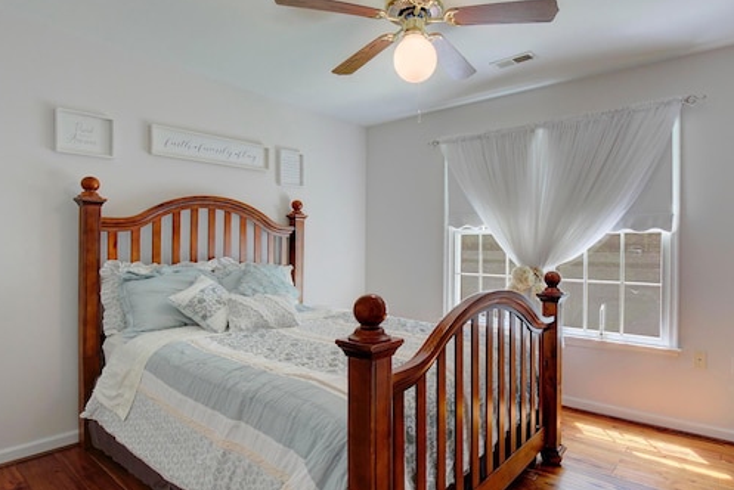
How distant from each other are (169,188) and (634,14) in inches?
119

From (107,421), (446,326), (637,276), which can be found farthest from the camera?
(637,276)

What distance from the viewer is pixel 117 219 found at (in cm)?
274

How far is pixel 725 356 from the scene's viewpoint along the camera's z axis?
2578 millimetres

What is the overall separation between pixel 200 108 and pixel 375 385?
2762mm

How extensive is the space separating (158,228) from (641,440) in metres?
3.37

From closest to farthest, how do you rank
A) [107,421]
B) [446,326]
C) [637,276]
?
[446,326] < [107,421] < [637,276]

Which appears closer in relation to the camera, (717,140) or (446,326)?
(446,326)

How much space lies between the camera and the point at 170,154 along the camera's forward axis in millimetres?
3062

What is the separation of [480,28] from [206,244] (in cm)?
233

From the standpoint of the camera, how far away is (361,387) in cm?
121

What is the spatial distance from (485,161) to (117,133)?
2.65 m

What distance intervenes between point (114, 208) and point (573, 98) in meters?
3.27

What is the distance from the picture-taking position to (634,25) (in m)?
2.34

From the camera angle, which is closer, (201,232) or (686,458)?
(686,458)

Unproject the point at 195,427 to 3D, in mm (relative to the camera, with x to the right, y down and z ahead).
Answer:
(-686, 734, 1762)

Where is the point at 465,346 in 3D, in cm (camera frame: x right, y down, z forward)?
(47, 48, 205)

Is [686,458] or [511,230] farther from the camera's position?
[511,230]

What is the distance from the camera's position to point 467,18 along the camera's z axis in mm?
1859

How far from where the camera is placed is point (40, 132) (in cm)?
254

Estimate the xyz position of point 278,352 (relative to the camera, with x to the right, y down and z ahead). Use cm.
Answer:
(-42, 51, 208)

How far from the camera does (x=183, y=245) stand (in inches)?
123

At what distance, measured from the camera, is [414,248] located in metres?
4.07
